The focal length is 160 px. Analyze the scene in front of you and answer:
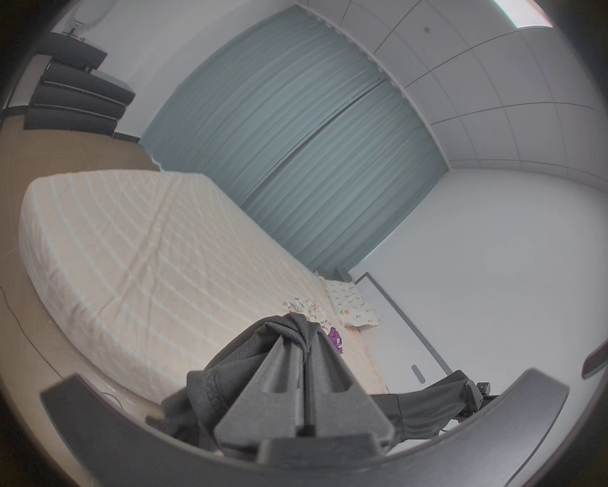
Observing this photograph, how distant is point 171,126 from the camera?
54.71 inches

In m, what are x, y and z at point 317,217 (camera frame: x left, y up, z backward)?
(-0.169, 0.316, -1.954)

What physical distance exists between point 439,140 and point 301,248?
8.289ft

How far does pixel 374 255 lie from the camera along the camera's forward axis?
6.829ft

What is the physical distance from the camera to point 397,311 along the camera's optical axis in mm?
1276

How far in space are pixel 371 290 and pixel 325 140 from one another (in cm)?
175.3

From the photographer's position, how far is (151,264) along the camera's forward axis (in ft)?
1.289

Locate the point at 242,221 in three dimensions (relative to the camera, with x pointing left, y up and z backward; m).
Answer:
(0.503, 0.179, -1.314)

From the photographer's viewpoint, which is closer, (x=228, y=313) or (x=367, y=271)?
(x=228, y=313)

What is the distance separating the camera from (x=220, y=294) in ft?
1.880

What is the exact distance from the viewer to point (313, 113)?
1559mm

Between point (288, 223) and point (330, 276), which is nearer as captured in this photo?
point (288, 223)

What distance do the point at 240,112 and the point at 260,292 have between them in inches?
74.94

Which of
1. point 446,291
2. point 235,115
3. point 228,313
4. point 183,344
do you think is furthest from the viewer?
point 235,115

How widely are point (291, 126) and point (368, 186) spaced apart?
114.6cm

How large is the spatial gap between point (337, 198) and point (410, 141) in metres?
1.317

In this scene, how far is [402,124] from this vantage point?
65.00 inches

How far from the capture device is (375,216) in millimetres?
2036

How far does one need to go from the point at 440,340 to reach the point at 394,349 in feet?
1.185

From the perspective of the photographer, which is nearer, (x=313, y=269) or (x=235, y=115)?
(x=235, y=115)

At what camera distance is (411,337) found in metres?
1.009

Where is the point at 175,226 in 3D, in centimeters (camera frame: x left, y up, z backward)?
(55.8, 7.4, -61.0)

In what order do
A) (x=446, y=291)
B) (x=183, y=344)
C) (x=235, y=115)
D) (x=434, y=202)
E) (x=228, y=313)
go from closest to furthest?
(x=183, y=344) < (x=228, y=313) < (x=446, y=291) < (x=235, y=115) < (x=434, y=202)
